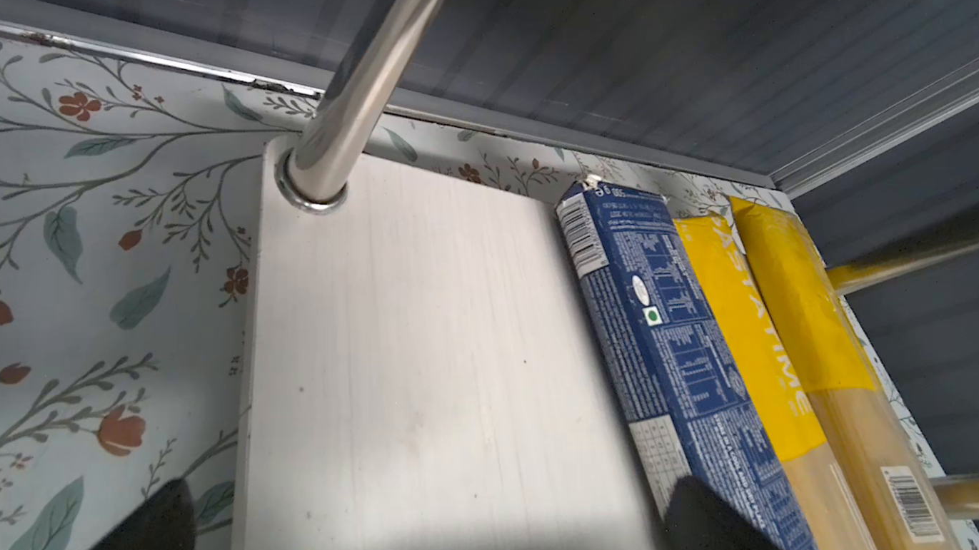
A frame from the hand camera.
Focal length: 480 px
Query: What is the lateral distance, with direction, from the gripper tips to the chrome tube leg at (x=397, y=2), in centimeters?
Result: left by 0.9
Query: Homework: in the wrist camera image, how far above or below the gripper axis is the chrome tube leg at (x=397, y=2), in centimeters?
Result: up by 8.1
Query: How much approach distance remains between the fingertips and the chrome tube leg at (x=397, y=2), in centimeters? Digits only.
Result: 7.7
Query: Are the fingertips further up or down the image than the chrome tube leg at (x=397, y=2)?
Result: down
